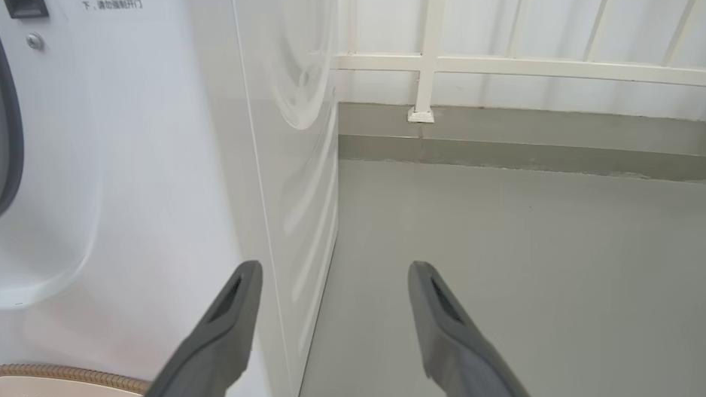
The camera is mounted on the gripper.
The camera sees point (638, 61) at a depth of 45.0 inches.
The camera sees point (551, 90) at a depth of 48.2 inches.
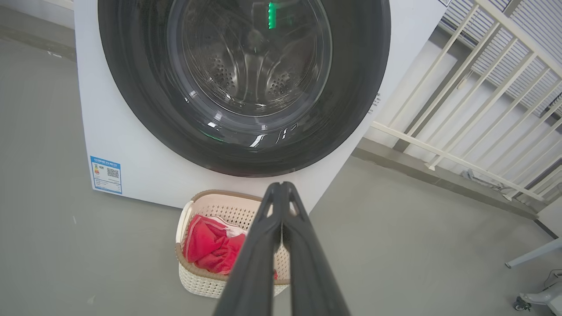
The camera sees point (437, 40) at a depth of 52.2 inches.
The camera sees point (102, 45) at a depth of 14.2 inches.
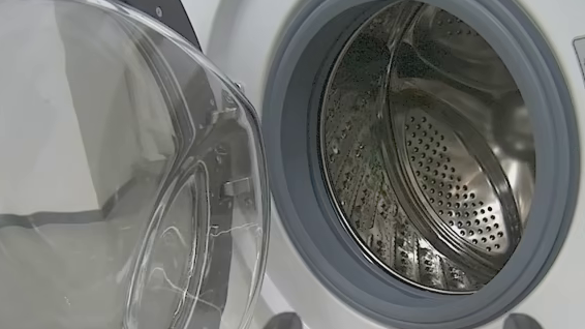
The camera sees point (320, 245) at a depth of 23.0 inches.
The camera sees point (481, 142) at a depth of 31.3 inches.
